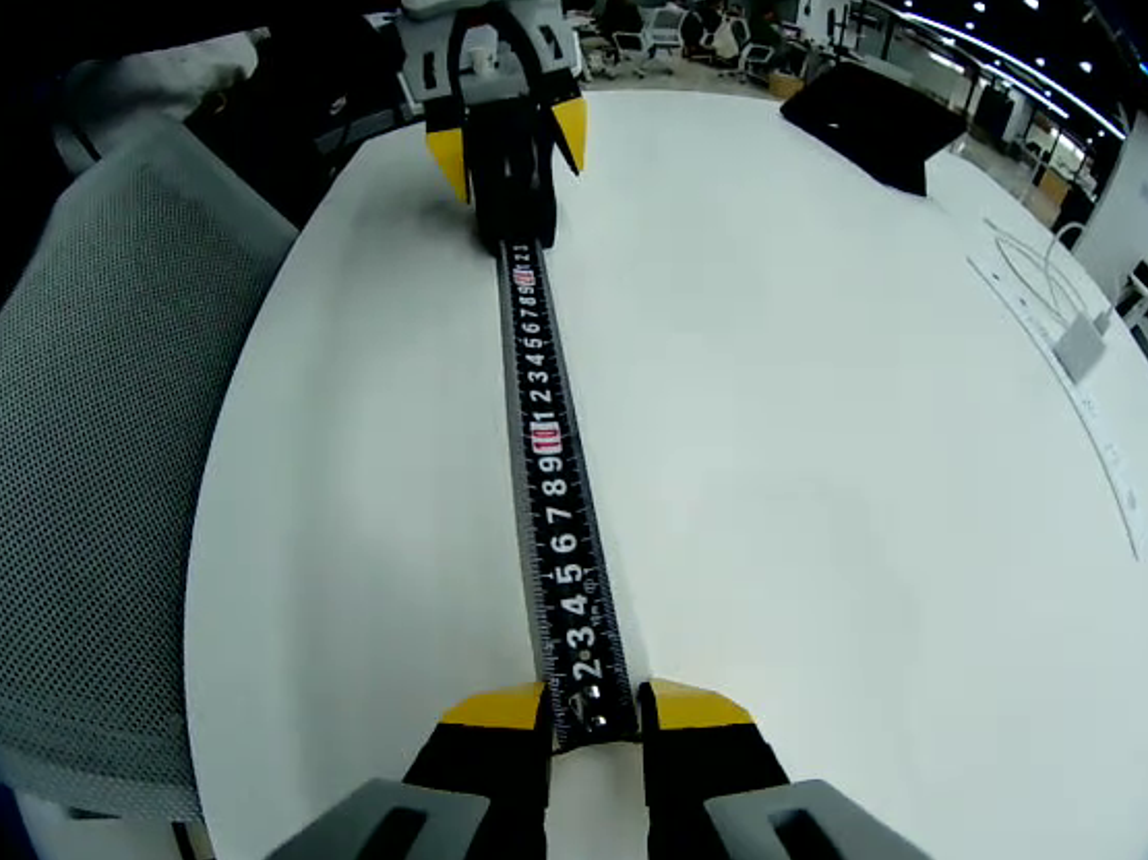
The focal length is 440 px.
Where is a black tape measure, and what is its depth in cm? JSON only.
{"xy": [569, 592], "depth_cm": 13.3}
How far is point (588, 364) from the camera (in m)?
0.186
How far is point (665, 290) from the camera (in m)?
0.208
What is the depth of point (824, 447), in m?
0.163
